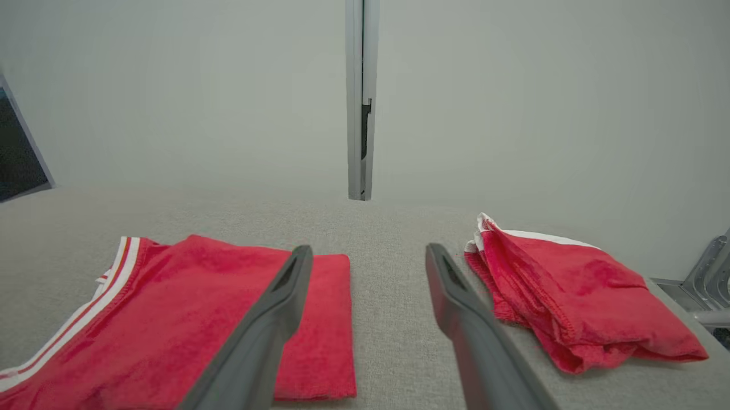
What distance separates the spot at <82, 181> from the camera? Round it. 74 cm.
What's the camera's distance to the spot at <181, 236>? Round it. 34 cm.
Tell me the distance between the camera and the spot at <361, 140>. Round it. 62 cm.
